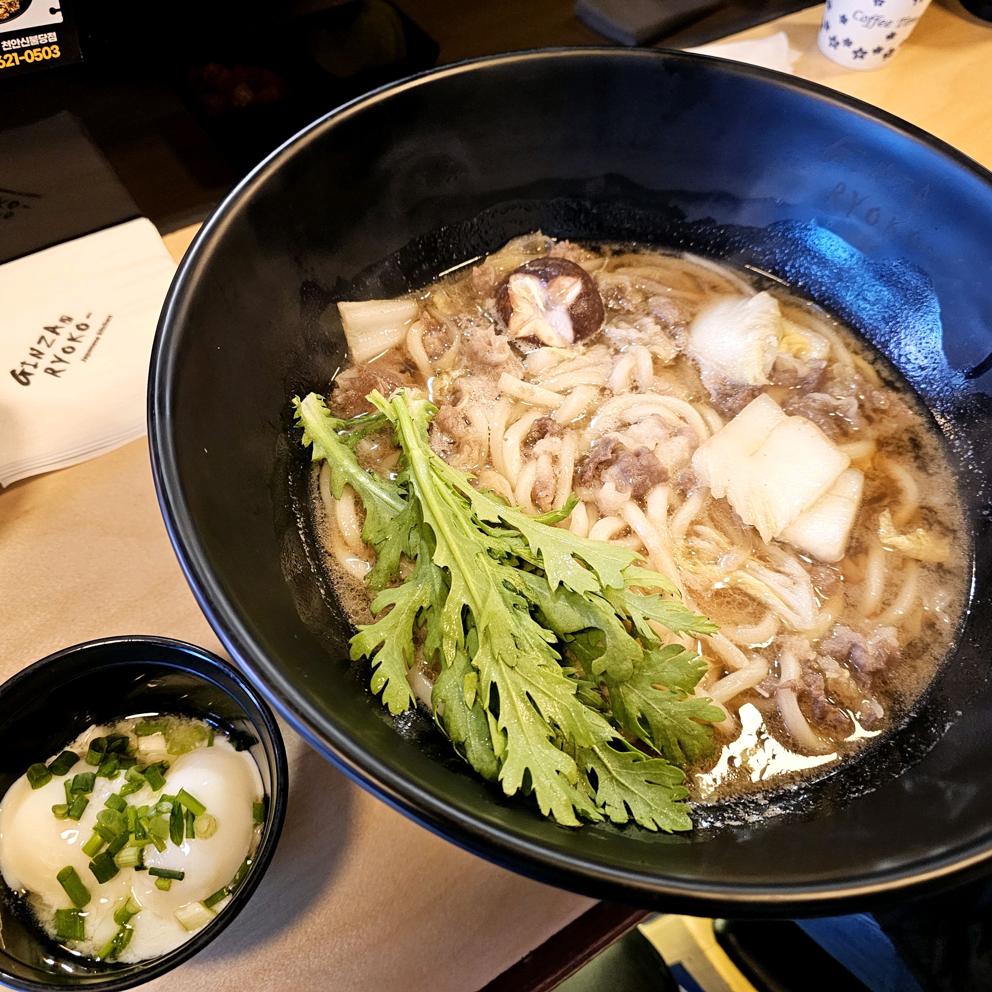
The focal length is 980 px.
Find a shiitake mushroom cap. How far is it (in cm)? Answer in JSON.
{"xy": [579, 306], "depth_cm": 31.9}
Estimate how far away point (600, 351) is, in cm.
32.5
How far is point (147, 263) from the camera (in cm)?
34.9
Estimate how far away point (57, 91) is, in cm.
31.1
